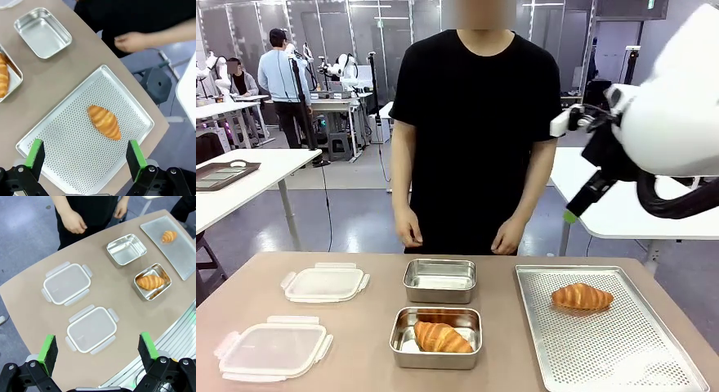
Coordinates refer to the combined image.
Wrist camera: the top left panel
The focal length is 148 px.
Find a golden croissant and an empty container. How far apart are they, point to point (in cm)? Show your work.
Golden croissant: pixel (104, 121), depth ~ 44.3 cm
Empty container: pixel (43, 33), depth ~ 47.2 cm
Offset in the image plane ~ 36.7 cm
Depth offset = 47.2 - 44.3 = 2.9 cm
Total distance = sqrt(offset in the image plane**2 + depth offset**2) = sqrt(36.7**2 + 2.9**2) = 36.8 cm
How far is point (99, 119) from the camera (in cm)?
44.7
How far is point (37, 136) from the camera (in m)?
0.429
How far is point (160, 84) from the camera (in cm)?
116.5
